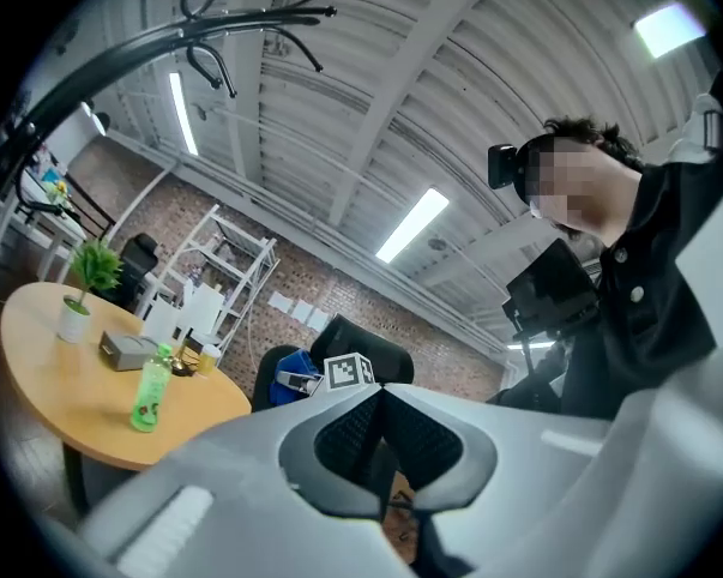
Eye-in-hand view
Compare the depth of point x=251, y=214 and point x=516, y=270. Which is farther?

Point x=251, y=214 is further away.

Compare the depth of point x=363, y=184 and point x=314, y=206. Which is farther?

Point x=314, y=206 is further away.

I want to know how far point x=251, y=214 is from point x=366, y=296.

That's roughly 2.39 meters.

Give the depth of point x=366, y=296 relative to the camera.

It's 2.97 meters away.

